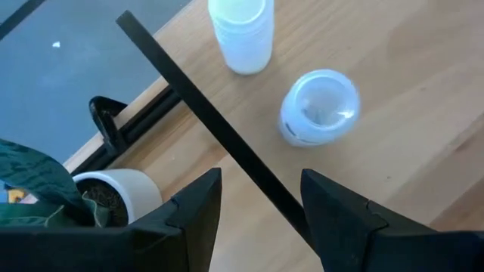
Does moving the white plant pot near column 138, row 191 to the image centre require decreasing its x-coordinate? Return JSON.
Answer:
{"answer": "no"}
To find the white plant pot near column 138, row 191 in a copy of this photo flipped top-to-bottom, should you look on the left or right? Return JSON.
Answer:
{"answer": "left"}
